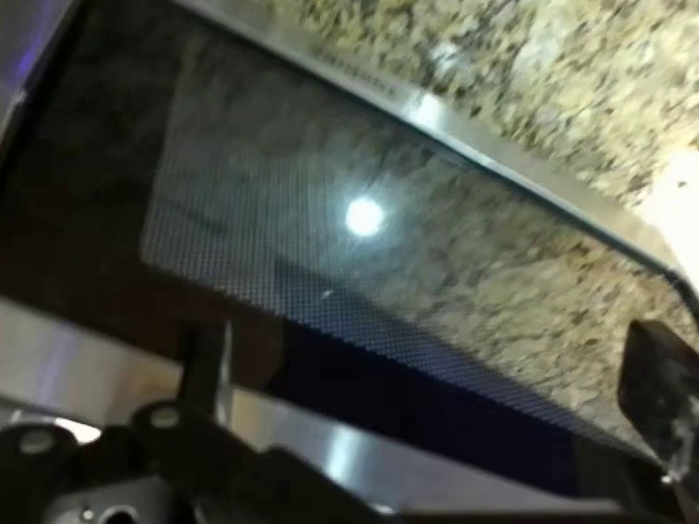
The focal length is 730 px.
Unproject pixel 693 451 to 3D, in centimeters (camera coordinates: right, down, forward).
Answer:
(6.3, 3.5, 13.7)

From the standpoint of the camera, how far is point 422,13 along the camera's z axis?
391mm

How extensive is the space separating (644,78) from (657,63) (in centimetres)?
1.0

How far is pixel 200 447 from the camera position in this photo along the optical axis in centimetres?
10.5

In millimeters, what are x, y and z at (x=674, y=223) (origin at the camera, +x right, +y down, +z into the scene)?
(215, -25, 502)

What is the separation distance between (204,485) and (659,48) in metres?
0.40

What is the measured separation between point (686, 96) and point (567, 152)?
7.1cm

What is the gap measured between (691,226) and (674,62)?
0.13 metres

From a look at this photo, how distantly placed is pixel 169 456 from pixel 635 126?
0.41 meters

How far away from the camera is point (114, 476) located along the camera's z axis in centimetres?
10.7

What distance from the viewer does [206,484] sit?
0.309 ft

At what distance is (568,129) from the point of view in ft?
1.47

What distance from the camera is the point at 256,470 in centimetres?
9.3

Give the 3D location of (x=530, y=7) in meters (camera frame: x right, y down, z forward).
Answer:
(0.094, -0.134, 0.394)

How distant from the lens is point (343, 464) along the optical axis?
0.18 meters

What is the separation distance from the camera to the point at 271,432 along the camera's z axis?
172 millimetres

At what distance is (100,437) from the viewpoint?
0.11 m
